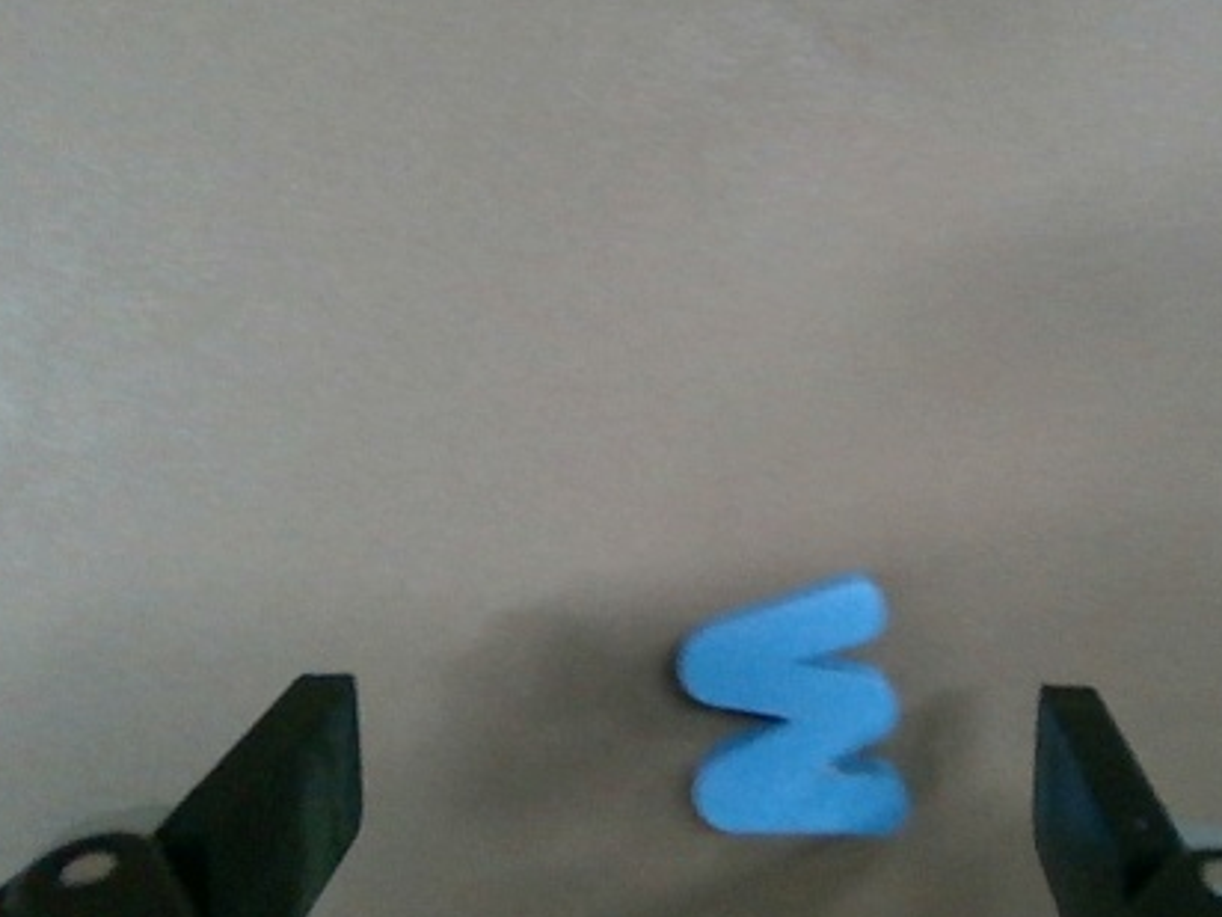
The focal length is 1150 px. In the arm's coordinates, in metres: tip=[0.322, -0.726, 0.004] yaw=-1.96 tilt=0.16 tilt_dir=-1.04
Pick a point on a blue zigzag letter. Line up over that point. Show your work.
Blue zigzag letter: pixel (799, 776)
Spot straight below the gripper: (696, 710)
Offset right in the image ≈ 0.015 m
Offset up in the image ≈ -0.009 m
Image right, in the arm's axes = (cos(yaw), sin(yaw)) = (cos(-1.96), sin(-1.96)) = (-0.379, -0.925)
Image up, in the arm's axes = (-sin(yaw), cos(yaw)) = (0.925, -0.379)
Move = offset right * image right + offset up * image up = 0.015 * (-0.379, -0.925) + (-0.009) * (0.925, -0.379) = (-0.014, -0.010) m
New position = tip + move = (0.322, -0.726) + (-0.014, -0.010) = (0.308, -0.736) m
Distance to move = sqrt((-0.014)^2 + (-0.010)^2) = 0.017 m
Already lined up (within 0.02 m)? 0.017 < 0.02, so yes
